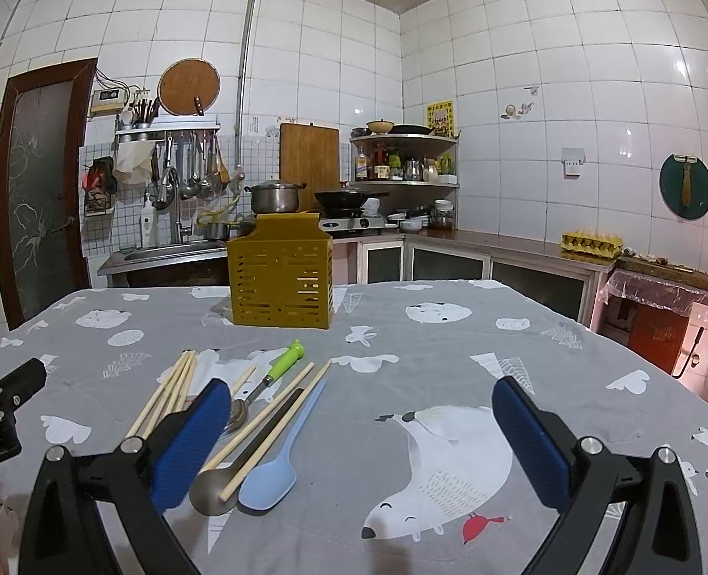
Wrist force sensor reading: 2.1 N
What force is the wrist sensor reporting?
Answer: 2.1 N
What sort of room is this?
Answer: A kitchen with tiled walls
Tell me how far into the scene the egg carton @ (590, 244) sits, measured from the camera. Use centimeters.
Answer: 116.2
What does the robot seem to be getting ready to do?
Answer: It looks set to pick up the utensils on the table, perhaps to put them in the slotted container.
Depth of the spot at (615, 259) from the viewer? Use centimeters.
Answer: 102.4
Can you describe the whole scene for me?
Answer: A table with a grey animal-print cloth holds chopsticks, several spoons and a yellow slotted container. Behind it is a kitchen with white tiled walls, a sink, a stove with pots, and shelves of bottles. Two dark gripper jaws with blue pads show at the bottom of the view.
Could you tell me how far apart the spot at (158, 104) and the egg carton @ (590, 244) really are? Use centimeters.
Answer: 229.1
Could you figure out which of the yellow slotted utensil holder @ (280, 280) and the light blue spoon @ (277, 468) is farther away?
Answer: yellow slotted utensil holder
